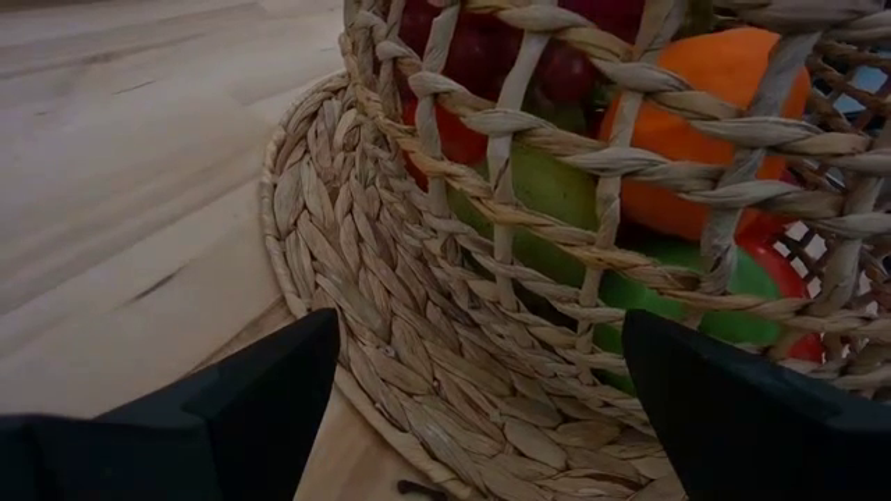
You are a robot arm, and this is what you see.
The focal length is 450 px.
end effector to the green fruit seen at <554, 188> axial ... 33 mm
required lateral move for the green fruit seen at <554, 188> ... right
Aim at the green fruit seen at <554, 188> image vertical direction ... up
